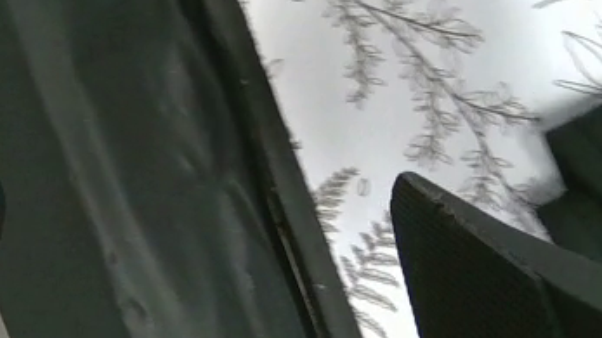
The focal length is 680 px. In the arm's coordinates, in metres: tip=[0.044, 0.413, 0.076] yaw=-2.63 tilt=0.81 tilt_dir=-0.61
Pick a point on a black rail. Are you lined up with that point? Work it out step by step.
Black rail: at (98, 111)
Spot straight below the gripper: (284, 135)
Offset right in the image ≈ -0.065 m
Offset up in the image ≈ 0.002 m
Image right, in the arm's axes = (cos(yaw), sin(yaw)) = (cos(-2.63), sin(-2.63)) = (-0.872, -0.490)
Image up, in the arm's axes = (-sin(yaw), cos(yaw)) = (0.490, -0.872)
Move = offset right · image right + offset up · image up = -0.065 · (-0.872, -0.490) + 0.002 · (0.490, -0.872) = (0.058, 0.030) m
Target = tip + move = (0.044, 0.413) + (0.058, 0.030) = (0.102, 0.443) m
Length of the move = √(0.058² + 0.030²) = 0.065 m
Lined up (within 0.02 m)? 0.065 ≥ 0.02, so no
